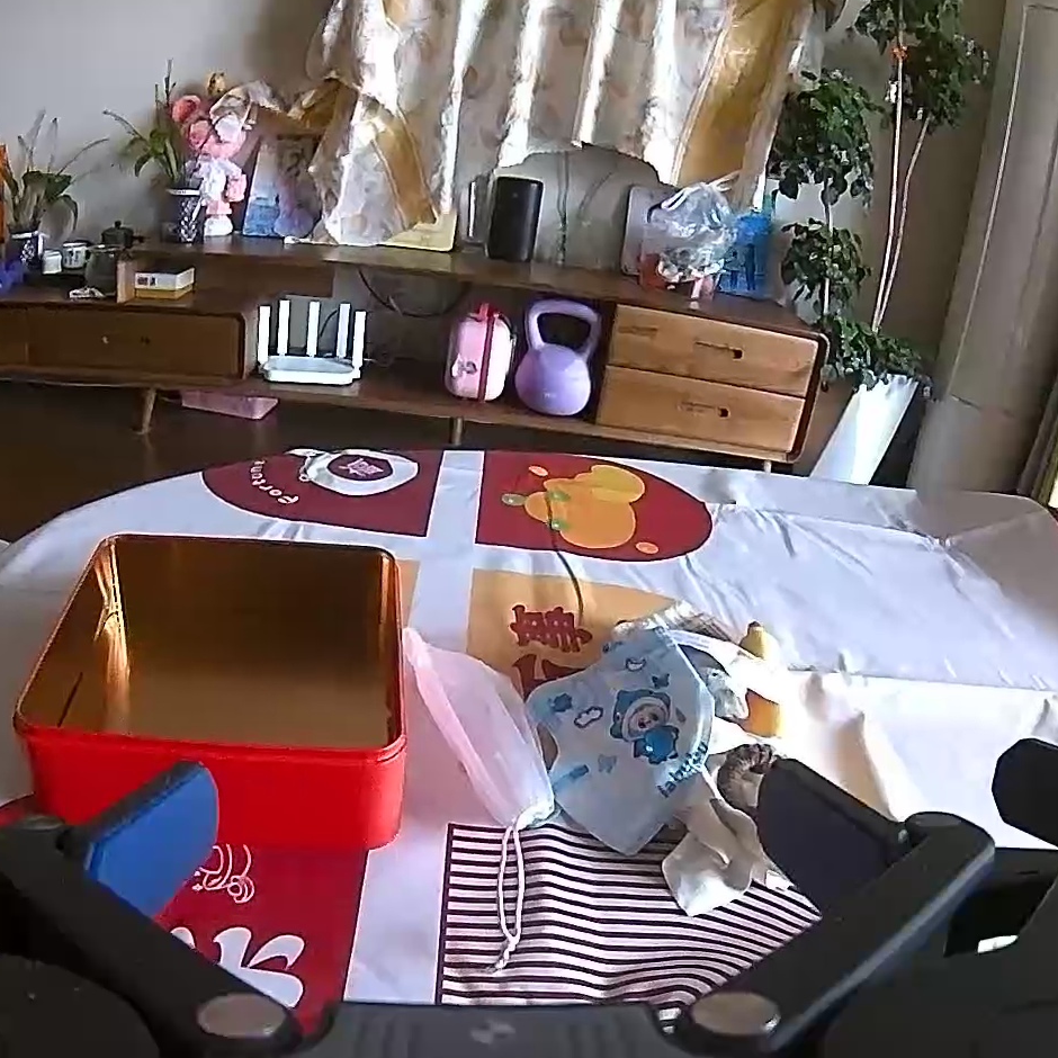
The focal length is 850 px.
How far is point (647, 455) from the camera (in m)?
2.08
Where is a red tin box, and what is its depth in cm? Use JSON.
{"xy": [244, 657], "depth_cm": 50.6}
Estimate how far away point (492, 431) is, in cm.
215.4
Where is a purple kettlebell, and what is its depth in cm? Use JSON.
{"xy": [556, 373], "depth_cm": 191.9}
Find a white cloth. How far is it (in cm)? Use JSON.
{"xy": [950, 626], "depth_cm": 64.8}
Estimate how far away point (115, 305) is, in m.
1.81
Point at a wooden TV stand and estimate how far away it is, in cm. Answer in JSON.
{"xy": [725, 377], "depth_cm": 189.8}
